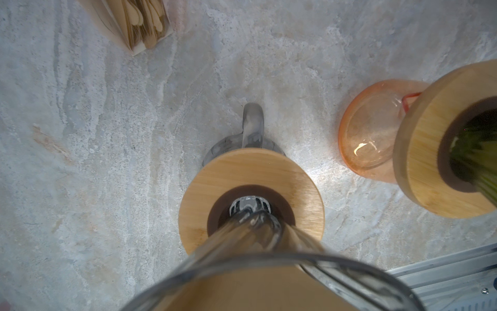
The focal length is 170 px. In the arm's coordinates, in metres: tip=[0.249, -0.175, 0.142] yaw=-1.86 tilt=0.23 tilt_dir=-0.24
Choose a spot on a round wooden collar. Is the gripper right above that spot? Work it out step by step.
Round wooden collar: pixel (446, 106)
Where the gripper would land: (243, 175)
Offset right in the image ≈ 0.127 m
Offset up in the image ≈ 0.076 m
Image right, in the arm's axes = (cos(yaw), sin(yaw)) = (cos(-1.86), sin(-1.86)) = (-0.285, -0.958)
Image up, in the arm's axes = (-sin(yaw), cos(yaw)) = (0.958, -0.285)
Move = offset right × image right + offset up × image up = 0.127 × (-0.285, -0.958) + 0.076 × (0.958, -0.285) = (0.037, -0.143) m
New position = tip + move = (0.249, -0.175) + (0.037, -0.143) = (0.286, -0.318) m
Length of the move = √(0.037² + (-0.143)²) = 0.148 m
Lined up (within 0.02 m)? 0.148 ≥ 0.02, so no
